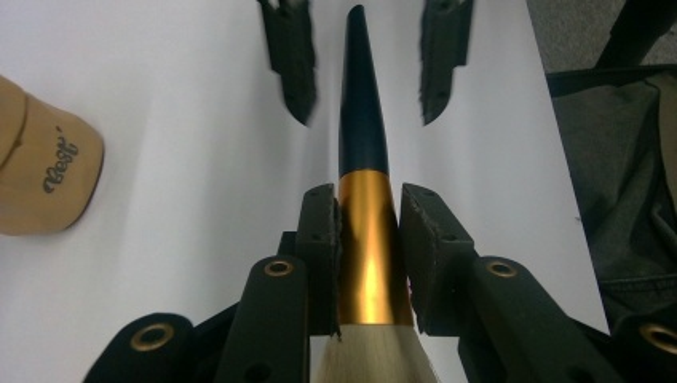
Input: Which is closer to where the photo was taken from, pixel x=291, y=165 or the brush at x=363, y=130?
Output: I'd say the brush at x=363, y=130.
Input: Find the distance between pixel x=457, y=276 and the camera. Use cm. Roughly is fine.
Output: It's 7 cm away.
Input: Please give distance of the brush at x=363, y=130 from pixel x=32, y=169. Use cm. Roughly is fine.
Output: Best guess: 20 cm.
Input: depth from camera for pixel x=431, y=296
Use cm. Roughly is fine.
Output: About 7 cm from the camera.
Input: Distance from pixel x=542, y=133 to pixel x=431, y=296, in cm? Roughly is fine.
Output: approx 18 cm
